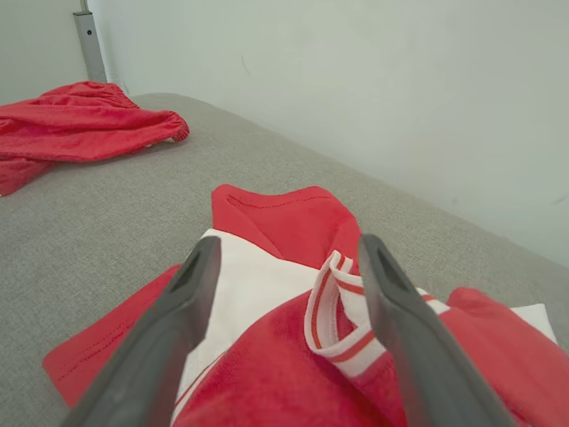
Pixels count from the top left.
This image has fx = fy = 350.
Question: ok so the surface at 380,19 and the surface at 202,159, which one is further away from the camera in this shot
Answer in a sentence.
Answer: Between the surface at 380,19 and the surface at 202,159, the greater distance from the camera belongs to the surface at 380,19.

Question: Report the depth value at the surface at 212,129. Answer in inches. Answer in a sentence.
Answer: The picture puts the surface at 212,129 at a depth of 18.1 inches.

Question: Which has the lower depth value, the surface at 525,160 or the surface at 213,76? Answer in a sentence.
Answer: Of the surface at 213,76 and the surface at 525,160, the one nearer the lens is the surface at 525,160.

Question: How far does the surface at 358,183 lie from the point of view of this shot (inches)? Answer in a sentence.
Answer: The distance from the camera to the surface at 358,183 is 15.7 inches.

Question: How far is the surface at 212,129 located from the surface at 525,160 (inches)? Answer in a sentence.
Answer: Measured in 3D, the distance from the surface at 212,129 to the surface at 525,160 is 16.4 inches.

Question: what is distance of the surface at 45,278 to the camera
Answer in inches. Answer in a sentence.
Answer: Measured from the camera, the surface at 45,278 is 10.0 inches away.

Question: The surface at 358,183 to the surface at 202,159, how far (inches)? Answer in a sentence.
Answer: The distance of the surface at 358,183 from the surface at 202,159 is about 7.1 inches.

